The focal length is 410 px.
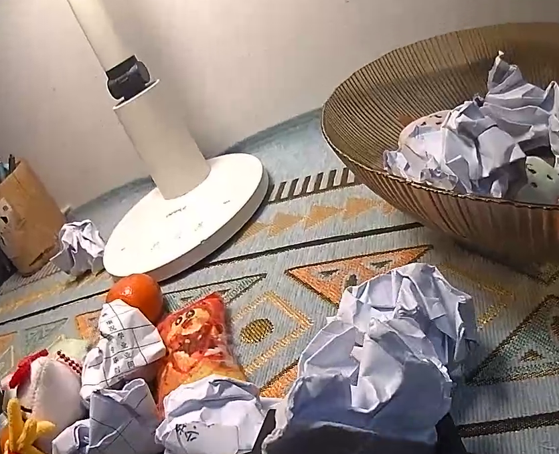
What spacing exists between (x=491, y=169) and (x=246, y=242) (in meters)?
0.175

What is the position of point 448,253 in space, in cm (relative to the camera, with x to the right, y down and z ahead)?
(8.9, 1.2, 20.4)

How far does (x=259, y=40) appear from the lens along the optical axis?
1.141ft

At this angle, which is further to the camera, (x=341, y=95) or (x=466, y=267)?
(x=341, y=95)

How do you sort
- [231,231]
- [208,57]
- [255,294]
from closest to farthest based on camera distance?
[255,294] → [231,231] → [208,57]

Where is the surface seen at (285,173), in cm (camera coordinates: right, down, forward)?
(0.4, -4.5, 34.8)

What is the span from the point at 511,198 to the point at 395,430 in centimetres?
12.9

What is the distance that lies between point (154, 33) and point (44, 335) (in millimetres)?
293

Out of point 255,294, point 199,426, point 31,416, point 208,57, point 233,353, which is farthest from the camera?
point 208,57

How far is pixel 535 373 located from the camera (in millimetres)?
132

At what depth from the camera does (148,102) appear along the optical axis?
320 millimetres

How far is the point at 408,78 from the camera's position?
294mm

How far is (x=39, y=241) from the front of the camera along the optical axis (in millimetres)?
450

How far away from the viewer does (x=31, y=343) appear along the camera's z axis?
329 millimetres

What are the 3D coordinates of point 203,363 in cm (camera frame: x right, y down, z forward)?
(-3.7, 6.2, 18.3)

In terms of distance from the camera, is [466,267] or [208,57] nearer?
[466,267]

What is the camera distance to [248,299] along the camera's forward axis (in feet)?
0.786

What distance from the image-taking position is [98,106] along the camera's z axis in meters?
0.417

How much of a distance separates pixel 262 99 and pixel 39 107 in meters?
0.279

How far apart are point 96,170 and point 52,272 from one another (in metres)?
0.130

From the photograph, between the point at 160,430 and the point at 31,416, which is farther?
the point at 31,416

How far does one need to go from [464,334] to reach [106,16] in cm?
33.6

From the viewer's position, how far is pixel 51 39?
37.2cm
